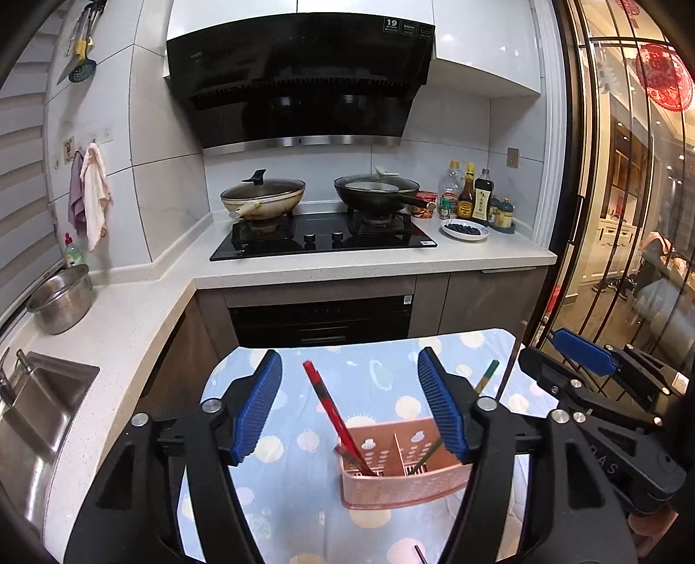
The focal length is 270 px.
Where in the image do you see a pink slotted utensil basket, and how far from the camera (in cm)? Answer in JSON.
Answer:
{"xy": [404, 488], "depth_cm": 21.4}

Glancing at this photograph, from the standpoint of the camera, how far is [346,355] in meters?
0.509

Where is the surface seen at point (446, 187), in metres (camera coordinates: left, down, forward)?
(-0.489, -0.471, 1.214)

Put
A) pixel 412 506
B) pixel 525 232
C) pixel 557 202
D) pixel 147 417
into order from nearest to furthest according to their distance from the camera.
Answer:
pixel 147 417 → pixel 412 506 → pixel 557 202 → pixel 525 232

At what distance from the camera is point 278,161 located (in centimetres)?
109.9

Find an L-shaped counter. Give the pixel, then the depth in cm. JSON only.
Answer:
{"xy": [374, 269], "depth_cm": 76.3}

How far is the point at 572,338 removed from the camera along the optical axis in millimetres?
140

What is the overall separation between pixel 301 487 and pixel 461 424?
0.338m

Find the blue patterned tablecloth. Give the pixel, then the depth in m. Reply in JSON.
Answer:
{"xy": [304, 477], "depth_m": 0.300}

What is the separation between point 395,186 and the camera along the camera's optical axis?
0.914 meters

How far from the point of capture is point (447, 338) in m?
0.557

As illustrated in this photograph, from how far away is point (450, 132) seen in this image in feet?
3.699

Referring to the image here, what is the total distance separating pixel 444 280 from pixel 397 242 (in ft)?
0.672

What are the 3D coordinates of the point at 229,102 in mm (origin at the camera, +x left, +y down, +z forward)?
(461, -693, 789)

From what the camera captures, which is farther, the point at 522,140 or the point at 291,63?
the point at 522,140

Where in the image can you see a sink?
(39,417)

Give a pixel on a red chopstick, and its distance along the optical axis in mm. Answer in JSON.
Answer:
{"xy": [330, 408], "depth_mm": 221}

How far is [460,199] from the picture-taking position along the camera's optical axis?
1.123 meters

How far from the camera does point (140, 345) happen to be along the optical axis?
1.412 feet

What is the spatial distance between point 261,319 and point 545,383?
0.800m

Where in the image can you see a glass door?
(617,217)

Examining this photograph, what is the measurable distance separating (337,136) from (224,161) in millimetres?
531
